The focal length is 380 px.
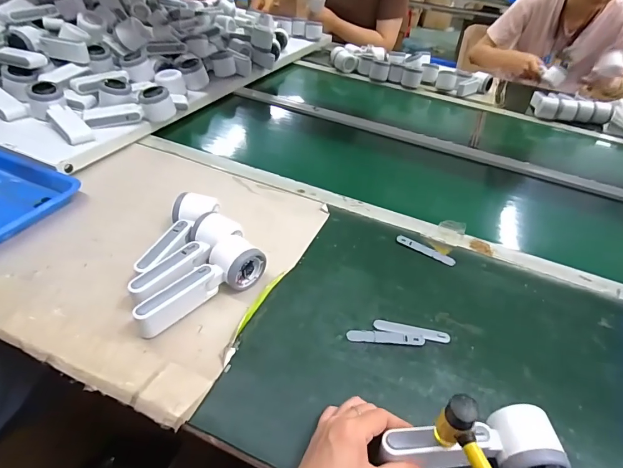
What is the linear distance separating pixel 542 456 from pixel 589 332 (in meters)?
0.249

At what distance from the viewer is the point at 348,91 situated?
1306 mm

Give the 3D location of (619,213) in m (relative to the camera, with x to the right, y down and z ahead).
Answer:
(1.137, -0.076, 1.359)

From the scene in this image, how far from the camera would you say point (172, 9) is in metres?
1.105

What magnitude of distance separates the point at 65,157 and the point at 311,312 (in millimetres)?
508

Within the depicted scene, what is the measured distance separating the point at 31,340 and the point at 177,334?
150 mm

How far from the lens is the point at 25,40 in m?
0.823

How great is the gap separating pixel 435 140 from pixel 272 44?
0.546 metres

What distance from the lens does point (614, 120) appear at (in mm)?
1134

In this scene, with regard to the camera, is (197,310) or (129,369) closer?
(129,369)

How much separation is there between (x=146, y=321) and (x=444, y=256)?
0.425m

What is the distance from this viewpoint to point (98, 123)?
0.725 metres

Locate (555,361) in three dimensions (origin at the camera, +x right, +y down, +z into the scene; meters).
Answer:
(0.303, 0.158, 0.461)

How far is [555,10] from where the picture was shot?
4.243 feet

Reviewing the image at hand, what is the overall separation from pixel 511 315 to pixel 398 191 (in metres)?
0.591

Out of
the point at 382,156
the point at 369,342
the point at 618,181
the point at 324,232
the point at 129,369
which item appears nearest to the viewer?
the point at 129,369

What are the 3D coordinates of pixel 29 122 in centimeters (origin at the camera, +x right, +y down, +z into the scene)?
(-51.9, -20.4, 72.7)

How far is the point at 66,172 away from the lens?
654mm

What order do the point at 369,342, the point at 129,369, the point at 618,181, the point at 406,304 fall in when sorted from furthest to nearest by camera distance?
1. the point at 618,181
2. the point at 406,304
3. the point at 369,342
4. the point at 129,369

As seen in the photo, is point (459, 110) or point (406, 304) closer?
point (406, 304)

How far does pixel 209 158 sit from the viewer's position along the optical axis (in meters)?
0.760

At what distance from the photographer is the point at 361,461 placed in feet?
1.038

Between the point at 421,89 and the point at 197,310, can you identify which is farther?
the point at 421,89
